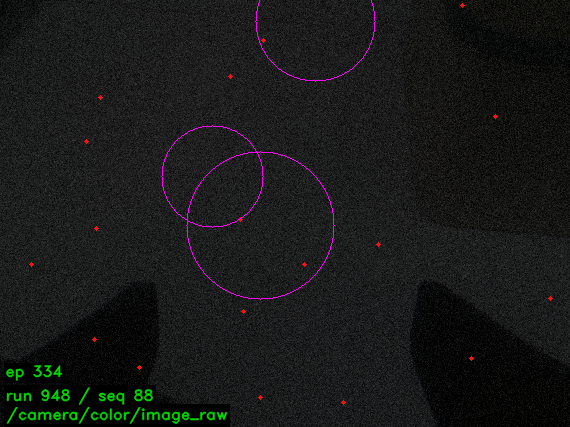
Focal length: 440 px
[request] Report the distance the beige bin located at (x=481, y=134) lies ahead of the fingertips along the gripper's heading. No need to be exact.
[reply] approx. 23 cm
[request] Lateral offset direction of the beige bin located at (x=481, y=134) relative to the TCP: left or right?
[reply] right
